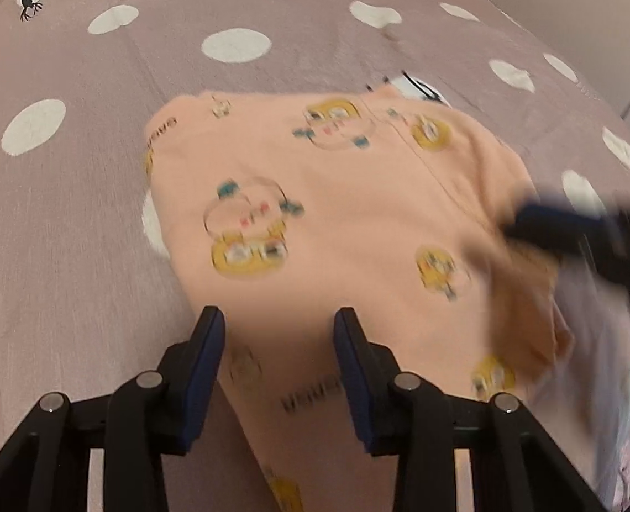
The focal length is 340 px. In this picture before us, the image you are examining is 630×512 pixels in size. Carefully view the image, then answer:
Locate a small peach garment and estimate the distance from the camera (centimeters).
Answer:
(340,224), 15.4 centimeters

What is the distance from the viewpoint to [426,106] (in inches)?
7.88

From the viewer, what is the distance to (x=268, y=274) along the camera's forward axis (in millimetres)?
140

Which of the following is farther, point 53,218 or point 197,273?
point 53,218

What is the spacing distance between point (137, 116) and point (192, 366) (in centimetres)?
20.9

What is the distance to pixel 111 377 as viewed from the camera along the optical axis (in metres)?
0.129

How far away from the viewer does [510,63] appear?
344 millimetres

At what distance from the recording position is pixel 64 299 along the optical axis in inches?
5.53

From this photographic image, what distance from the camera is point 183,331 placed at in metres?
0.146

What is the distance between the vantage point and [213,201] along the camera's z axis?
151mm

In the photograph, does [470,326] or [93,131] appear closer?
[470,326]

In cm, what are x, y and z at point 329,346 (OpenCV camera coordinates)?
(0.6, 3.6, 13.1)

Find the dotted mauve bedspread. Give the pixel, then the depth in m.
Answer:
(36,202), 0.163 m

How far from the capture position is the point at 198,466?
0.389 feet

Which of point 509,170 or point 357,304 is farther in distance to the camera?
point 509,170

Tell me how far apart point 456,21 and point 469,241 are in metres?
0.420

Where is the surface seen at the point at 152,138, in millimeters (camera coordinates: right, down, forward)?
(-88, -63, 162)

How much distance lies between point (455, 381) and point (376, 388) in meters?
0.082

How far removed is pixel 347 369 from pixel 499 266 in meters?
0.108
